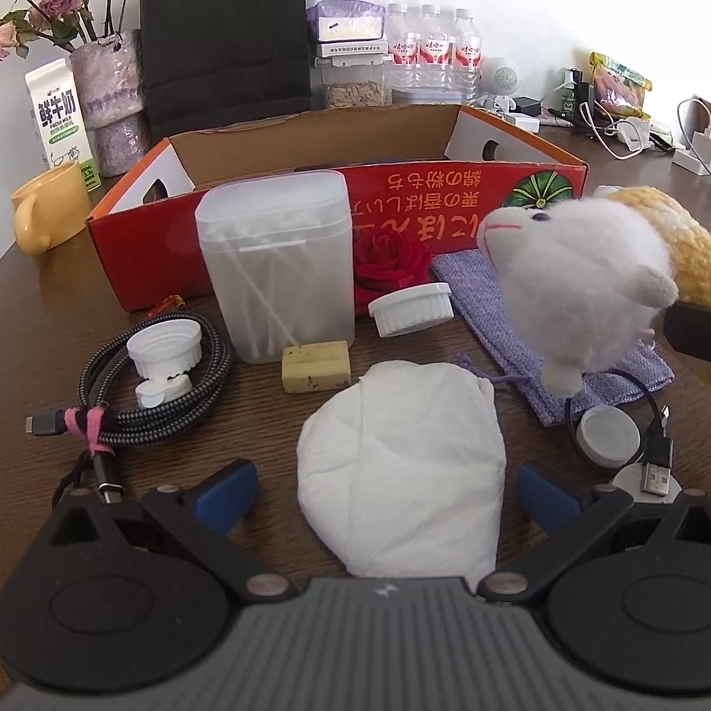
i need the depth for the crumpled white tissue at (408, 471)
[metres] About 0.138m.
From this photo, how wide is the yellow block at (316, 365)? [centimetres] About 3.1cm.
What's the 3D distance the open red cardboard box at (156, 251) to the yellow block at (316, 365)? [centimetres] About 12.6cm.
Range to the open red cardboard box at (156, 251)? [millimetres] About 206mm.
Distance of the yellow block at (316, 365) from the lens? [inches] About 7.2in.
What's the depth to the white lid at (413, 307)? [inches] About 7.1in.
